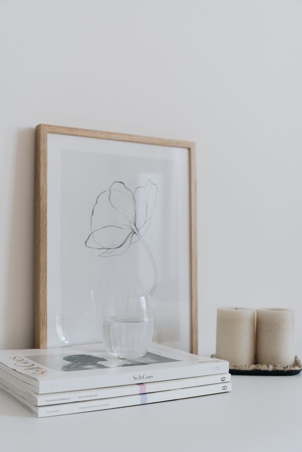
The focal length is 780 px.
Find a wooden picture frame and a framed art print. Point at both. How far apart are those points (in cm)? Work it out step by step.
Wooden picture frame: pixel (51, 185), depth ≈ 135.1 cm
Framed art print: pixel (113, 232), depth ≈ 140.6 cm
Offset in the image plane ≈ 13.4 cm
Depth offset = 140.6 - 135.1 = 5.5 cm
Distance = sqrt(offset in the image plane^2 + depth offset^2) = sqrt(13.4^2 + 5.5^2) = 14.5 cm
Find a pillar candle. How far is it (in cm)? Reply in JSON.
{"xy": [236, 335], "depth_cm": 135.5}
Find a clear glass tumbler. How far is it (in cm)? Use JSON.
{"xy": [127, 325], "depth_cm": 123.5}
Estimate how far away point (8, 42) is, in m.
1.354
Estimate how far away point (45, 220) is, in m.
1.336
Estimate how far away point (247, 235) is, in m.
1.582
